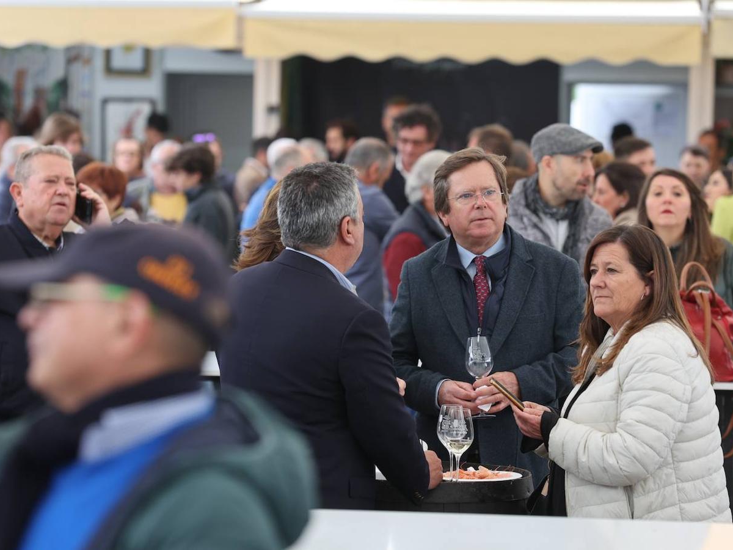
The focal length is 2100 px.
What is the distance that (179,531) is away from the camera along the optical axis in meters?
2.19

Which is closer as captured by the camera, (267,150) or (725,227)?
(725,227)

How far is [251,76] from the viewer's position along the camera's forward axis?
26905mm

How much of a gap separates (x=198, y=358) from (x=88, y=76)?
2440 cm

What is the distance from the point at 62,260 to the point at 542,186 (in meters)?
6.95

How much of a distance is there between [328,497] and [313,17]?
7.12m

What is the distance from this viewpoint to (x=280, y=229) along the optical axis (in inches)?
267

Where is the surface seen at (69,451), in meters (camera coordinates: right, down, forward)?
(-0.35, 0.21, 2.45)

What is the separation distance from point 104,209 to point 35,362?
244 inches

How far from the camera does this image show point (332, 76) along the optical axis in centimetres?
2482

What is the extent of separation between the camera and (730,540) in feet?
14.6

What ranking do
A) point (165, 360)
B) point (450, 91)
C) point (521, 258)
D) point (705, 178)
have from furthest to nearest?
point (450, 91), point (705, 178), point (521, 258), point (165, 360)

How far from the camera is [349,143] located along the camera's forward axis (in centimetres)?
1830

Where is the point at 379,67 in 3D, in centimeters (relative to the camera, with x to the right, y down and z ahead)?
(15, -243, 2469)

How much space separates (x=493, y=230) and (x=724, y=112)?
1673 centimetres

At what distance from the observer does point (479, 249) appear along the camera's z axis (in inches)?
275

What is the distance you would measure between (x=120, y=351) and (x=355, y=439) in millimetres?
3147

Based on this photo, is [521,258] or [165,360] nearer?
[165,360]

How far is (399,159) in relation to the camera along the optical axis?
14.7m

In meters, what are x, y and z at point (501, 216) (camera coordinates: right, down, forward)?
(0.44, -0.19, 6.94)

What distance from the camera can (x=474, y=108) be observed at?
24.1 meters

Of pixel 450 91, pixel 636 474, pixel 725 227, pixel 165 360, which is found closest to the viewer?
pixel 165 360

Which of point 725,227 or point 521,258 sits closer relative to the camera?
point 521,258
